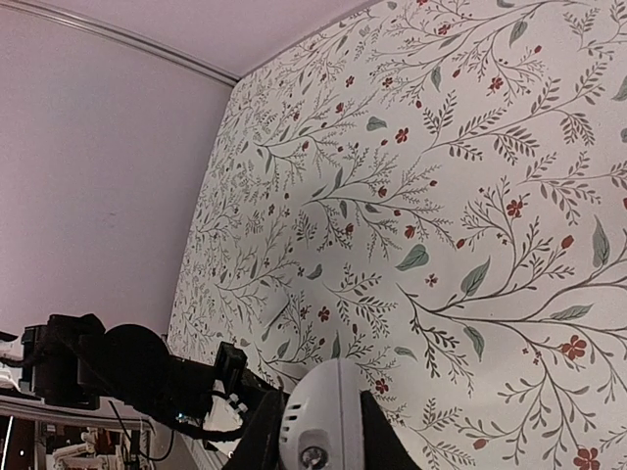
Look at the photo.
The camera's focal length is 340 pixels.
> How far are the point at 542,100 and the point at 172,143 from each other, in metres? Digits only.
0.814
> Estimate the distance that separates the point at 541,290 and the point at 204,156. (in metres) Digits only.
0.837
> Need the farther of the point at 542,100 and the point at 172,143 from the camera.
point at 172,143
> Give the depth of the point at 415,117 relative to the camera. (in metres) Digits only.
0.305
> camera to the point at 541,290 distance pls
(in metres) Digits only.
0.184
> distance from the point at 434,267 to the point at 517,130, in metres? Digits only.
0.129
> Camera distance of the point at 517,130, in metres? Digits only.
0.218
